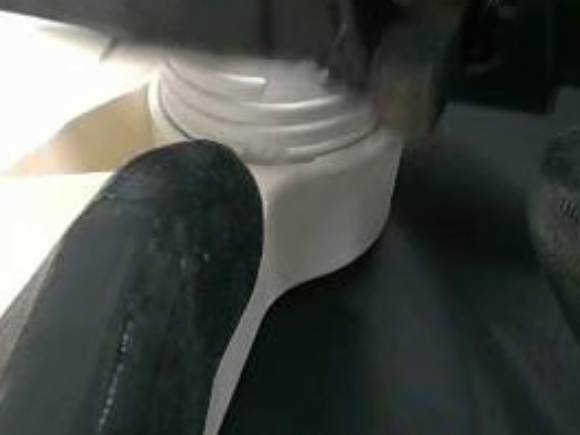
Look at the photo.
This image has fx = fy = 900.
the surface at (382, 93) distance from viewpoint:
12 cm
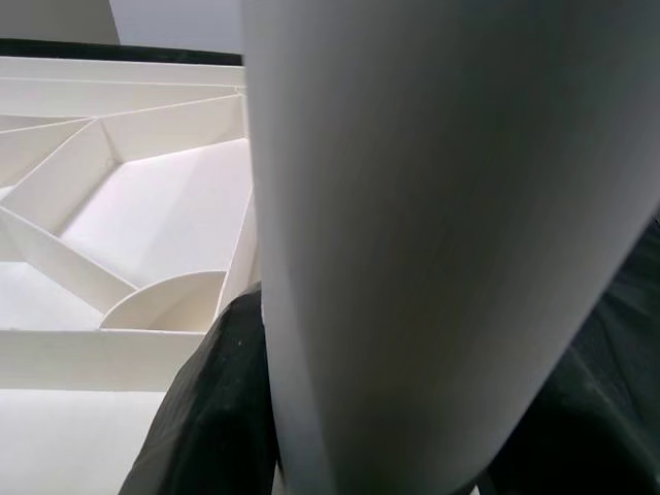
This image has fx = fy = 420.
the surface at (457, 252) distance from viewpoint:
5 cm
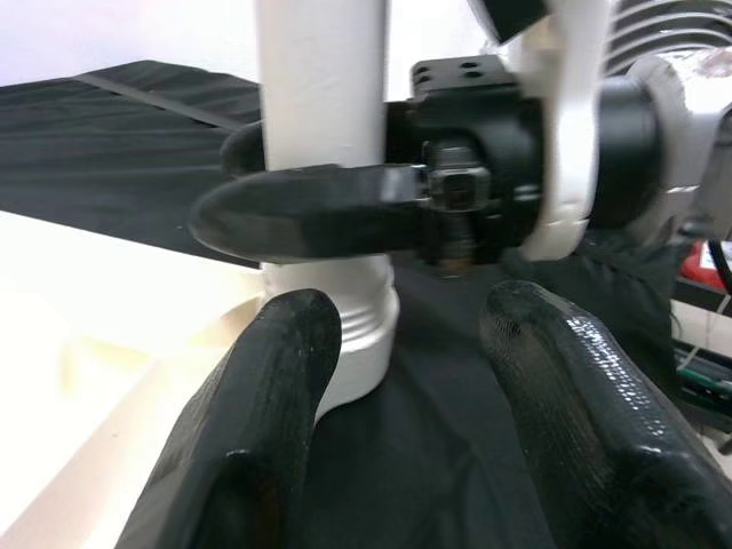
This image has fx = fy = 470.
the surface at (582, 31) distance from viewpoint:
10 cm
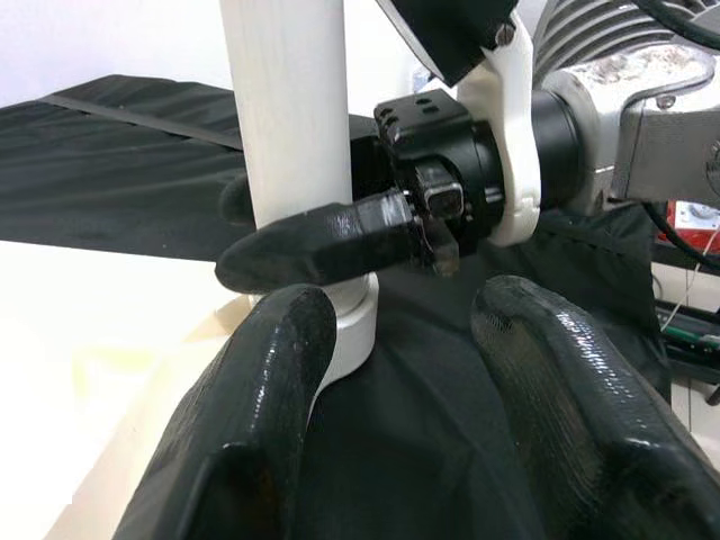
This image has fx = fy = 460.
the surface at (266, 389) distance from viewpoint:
6 cm
